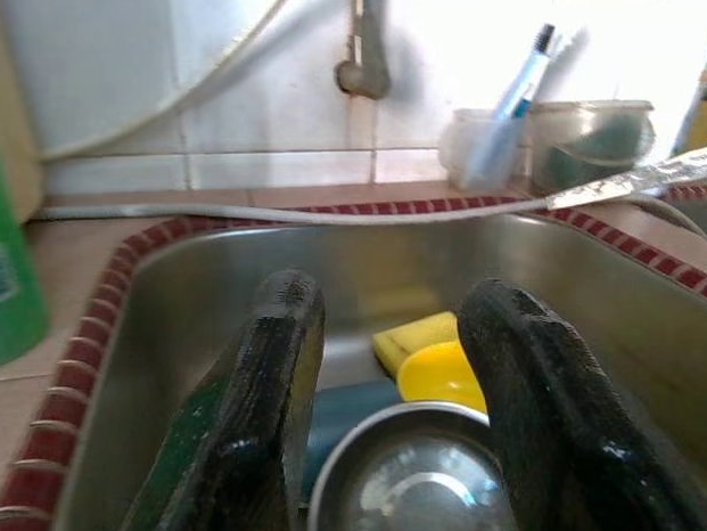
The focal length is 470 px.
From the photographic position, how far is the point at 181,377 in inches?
14.77

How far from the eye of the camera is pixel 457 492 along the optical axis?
292 mm

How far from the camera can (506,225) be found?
1.507 ft

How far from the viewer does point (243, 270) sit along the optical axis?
41.1cm

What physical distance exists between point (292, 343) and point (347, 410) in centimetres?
26.9

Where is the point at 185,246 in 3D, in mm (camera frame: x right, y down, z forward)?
(-137, -15, 374)

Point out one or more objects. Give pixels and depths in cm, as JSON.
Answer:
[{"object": "steel bowl", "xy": [414, 481], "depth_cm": 29.9}]

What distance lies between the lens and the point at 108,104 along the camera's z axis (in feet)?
1.318

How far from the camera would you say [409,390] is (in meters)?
0.366

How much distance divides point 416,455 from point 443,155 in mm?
315

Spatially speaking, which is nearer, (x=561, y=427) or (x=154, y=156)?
(x=561, y=427)

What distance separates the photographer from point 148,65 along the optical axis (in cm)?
39.7

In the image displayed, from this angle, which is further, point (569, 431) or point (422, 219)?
point (422, 219)

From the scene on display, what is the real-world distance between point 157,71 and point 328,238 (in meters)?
0.209

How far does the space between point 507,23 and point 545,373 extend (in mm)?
498

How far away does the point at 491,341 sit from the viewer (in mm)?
88

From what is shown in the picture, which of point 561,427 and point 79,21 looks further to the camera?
point 79,21

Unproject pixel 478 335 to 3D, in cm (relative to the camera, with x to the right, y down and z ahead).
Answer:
(2.6, 1.5, 9.5)
